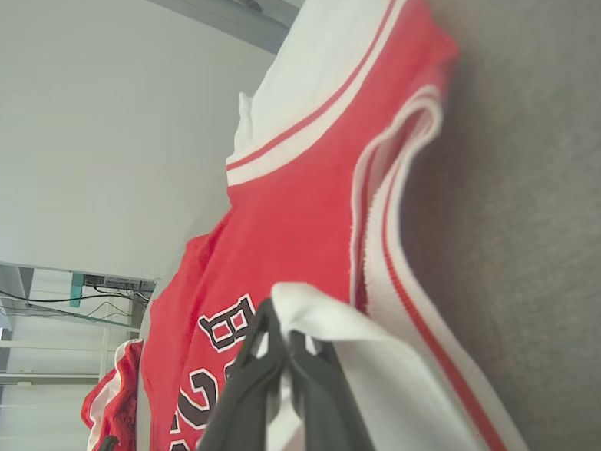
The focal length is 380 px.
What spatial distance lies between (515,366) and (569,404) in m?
0.014

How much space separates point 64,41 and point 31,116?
177mm

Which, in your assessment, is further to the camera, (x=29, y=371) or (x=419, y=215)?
(x=29, y=371)

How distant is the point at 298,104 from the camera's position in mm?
214

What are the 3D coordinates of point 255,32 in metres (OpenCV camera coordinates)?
(-0.062, -0.261, 0.547)

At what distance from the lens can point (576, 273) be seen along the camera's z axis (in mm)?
85

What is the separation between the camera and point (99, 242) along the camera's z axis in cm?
101.2

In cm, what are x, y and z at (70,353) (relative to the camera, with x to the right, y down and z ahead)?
(-148.2, 81.5, 227.6)

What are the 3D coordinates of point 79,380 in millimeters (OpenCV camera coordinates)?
(-1430, 995, 2259)

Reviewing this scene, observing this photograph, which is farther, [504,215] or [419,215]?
[419,215]

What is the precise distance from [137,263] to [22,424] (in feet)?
5.842

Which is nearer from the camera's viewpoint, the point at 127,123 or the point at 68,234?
the point at 127,123

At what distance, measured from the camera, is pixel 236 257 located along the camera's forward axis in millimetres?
232

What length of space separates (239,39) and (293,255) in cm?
46.4

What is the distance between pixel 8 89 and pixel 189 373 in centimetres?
58.1

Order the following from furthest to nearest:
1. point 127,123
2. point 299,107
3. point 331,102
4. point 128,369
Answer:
1. point 127,123
2. point 128,369
3. point 299,107
4. point 331,102

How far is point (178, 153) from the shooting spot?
73.4cm

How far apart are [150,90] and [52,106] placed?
16.8 centimetres

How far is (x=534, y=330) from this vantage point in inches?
3.49

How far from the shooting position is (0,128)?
0.645m

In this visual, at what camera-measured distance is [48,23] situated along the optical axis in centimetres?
50.2

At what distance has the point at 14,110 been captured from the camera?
61.4 centimetres

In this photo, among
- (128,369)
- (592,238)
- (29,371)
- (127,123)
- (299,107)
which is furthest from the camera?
(29,371)
